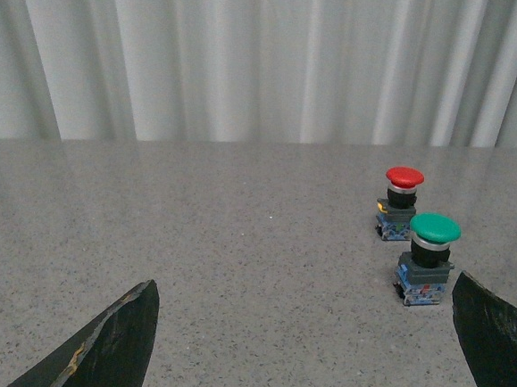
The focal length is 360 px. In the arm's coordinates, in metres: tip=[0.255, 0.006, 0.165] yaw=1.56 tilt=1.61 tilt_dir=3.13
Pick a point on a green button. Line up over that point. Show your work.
Green button: pixel (437, 228)
Going straight down, the gripper lands: below the picture
Offset right in the picture ≈ 0.124 m
Offset up in the picture ≈ 0.156 m
Picture right, in the arm's axes = (cos(yaw), sin(yaw)) = (cos(1.56), sin(1.56)) = (0.011, 1.000)
Picture up, in the arm's axes = (-sin(yaw), cos(yaw)) = (-1.000, 0.011)
Move = offset right * picture right + offset up * picture up = 0.124 * (0.011, 1.000) + 0.156 * (-1.000, 0.011) = (-0.155, 0.126) m
Target = tip + move = (0.255, 0.006) + (-0.155, 0.126) = (0.100, 0.132) m
Distance to move = sqrt((-0.155)^2 + 0.126^2) = 0.200 m
Lined up before moving (within 0.02 m)? 0.200 >= 0.02, so no
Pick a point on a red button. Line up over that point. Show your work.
Red button: pixel (406, 177)
Going straight down, the gripper lands: below the picture
Offset right in the picture ≈ 0.134 m
Offset up in the picture ≈ 0.254 m
Picture right, in the arm's axes = (cos(yaw), sin(yaw)) = (cos(1.56), sin(1.56)) = (0.011, 1.000)
Picture up, in the arm's axes = (-sin(yaw), cos(yaw)) = (-1.000, 0.011)
Move = offset right * picture right + offset up * picture up = 0.134 * (0.011, 1.000) + 0.254 * (-1.000, 0.011) = (-0.253, 0.137) m
Target = tip + move = (0.255, 0.006) + (-0.253, 0.137) = (0.002, 0.143) m
Distance to move = sqrt((-0.253)^2 + 0.137^2) = 0.288 m
Lined up before moving (within 0.02 m)? 0.288 >= 0.02, so no
